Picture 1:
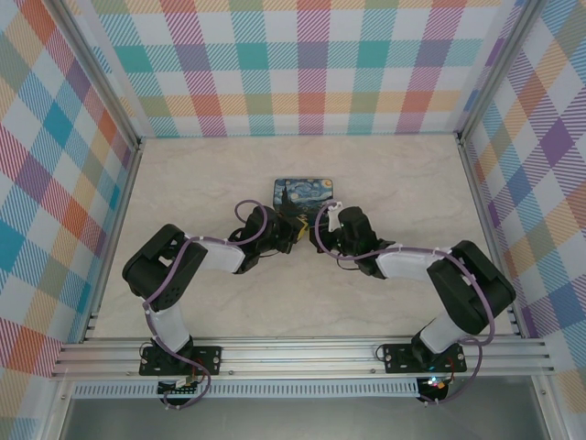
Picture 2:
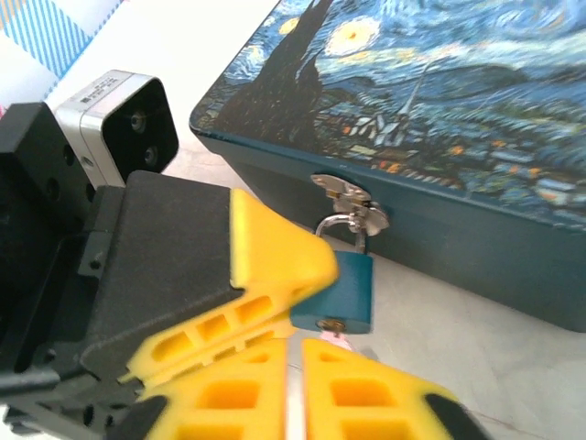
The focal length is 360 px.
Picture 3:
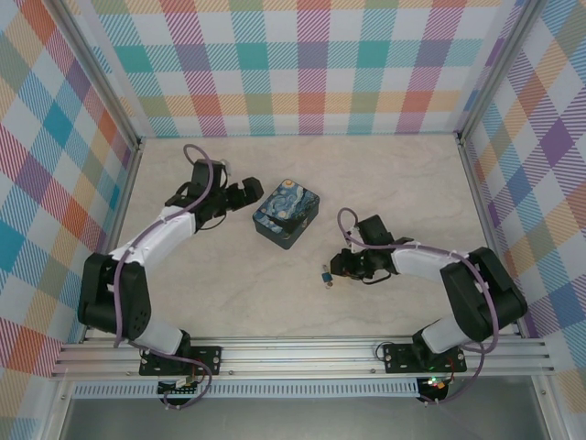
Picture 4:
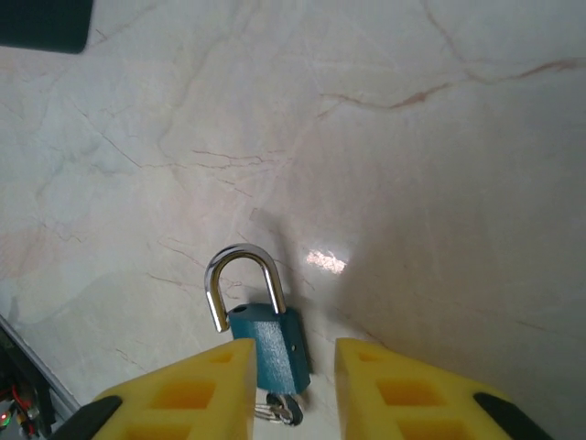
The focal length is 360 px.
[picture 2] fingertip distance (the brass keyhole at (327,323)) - 2.2 centimeters
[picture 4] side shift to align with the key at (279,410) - 0.5 centimeters left
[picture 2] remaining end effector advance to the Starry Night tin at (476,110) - 4.1 centimeters
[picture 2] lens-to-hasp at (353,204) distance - 12.8 centimeters
